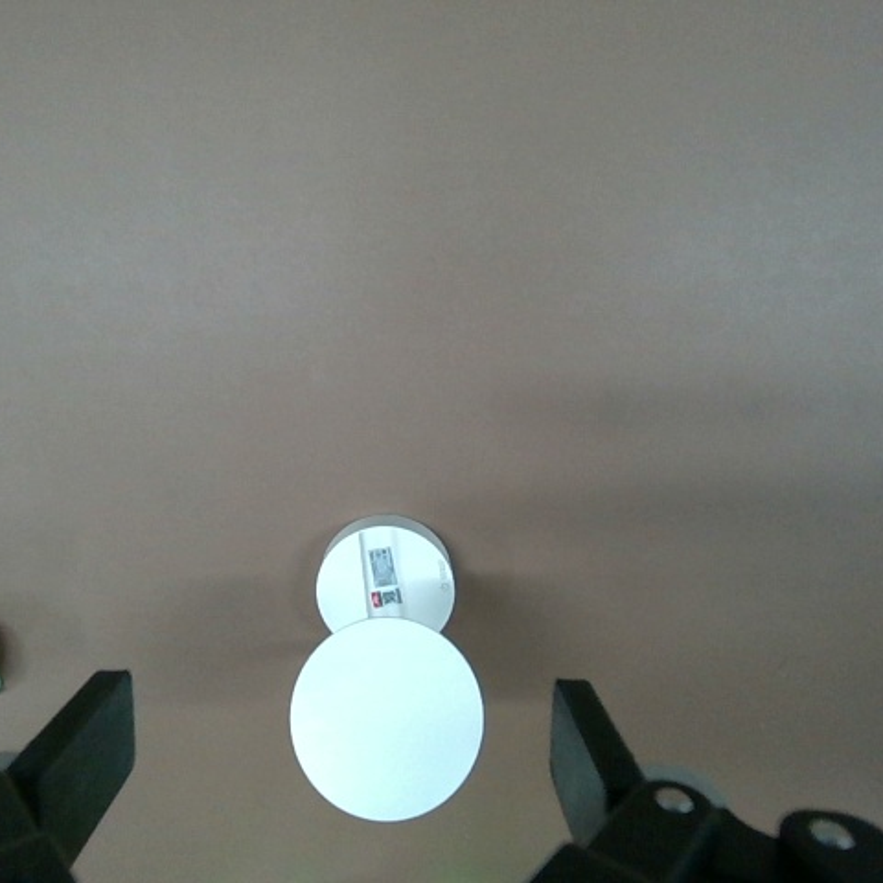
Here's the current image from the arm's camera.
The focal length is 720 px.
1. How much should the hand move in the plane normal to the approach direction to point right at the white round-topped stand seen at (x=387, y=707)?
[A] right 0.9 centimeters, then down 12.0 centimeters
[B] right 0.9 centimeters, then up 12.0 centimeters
[A] right 0.9 centimeters, then down 12.0 centimeters
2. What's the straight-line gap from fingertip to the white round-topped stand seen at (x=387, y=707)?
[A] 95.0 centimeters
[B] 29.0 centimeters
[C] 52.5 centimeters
[B] 29.0 centimeters
